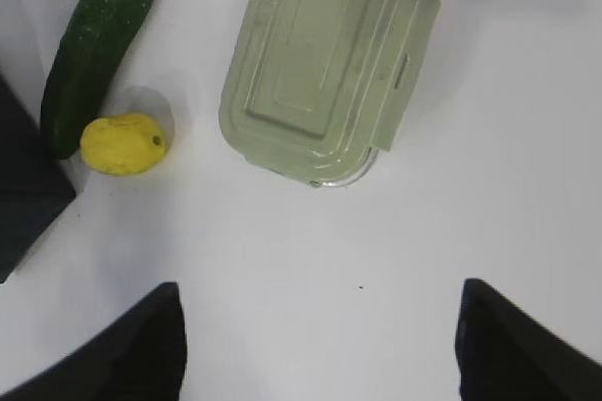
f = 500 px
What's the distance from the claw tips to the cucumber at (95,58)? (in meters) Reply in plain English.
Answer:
Approximately 0.339 m.
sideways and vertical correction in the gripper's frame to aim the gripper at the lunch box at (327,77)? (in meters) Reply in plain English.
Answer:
You'd move 0.008 m to the right and 0.027 m up.
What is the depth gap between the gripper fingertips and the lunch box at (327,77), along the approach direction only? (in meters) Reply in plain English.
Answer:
Roughly 0.174 m ahead of the tips.
